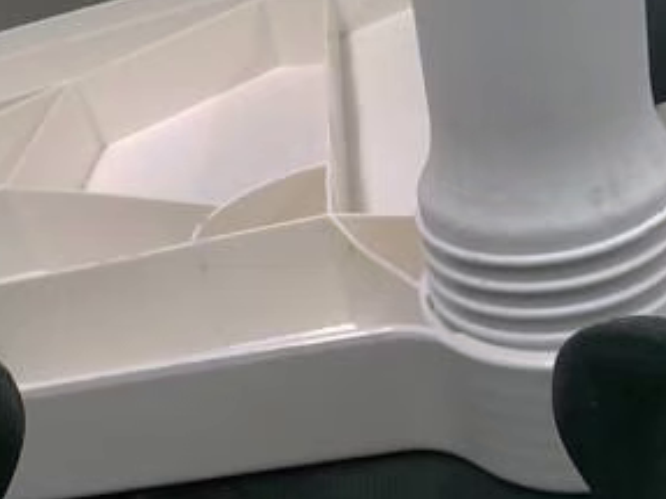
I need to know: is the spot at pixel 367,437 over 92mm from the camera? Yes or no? Yes
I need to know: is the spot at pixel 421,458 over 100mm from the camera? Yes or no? Yes
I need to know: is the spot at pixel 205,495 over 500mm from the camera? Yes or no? No
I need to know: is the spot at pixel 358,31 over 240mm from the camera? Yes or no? Yes
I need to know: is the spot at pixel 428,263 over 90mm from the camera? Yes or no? Yes
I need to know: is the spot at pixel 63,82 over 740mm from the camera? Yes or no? No
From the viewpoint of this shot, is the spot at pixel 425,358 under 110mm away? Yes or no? No
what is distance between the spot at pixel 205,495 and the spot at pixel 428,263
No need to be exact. A straight line from the spot at pixel 205,495 to the spot at pixel 428,263 would be 67mm long.
